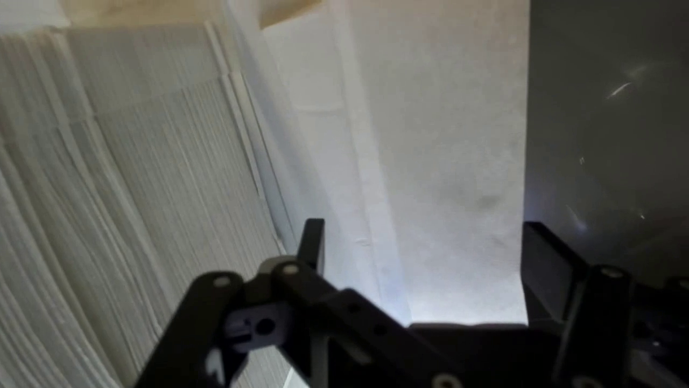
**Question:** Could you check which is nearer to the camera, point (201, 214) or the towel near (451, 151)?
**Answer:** point (201, 214)

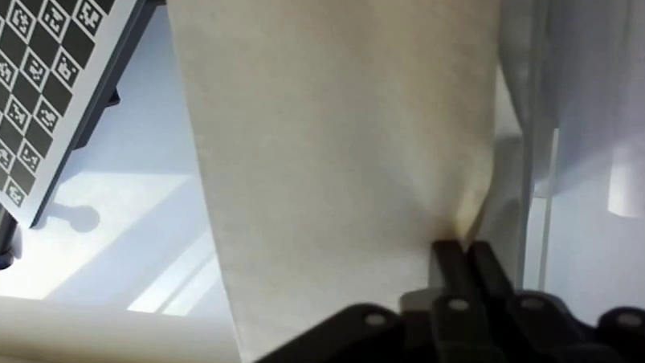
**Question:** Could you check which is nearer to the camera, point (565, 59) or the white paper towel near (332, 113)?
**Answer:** white paper towel near (332, 113)

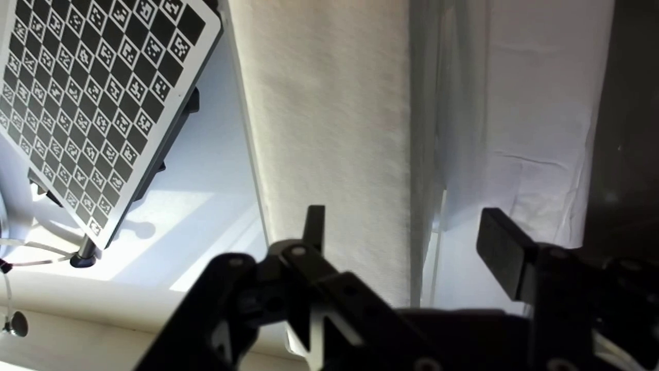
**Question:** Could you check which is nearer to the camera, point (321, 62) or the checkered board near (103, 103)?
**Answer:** point (321, 62)

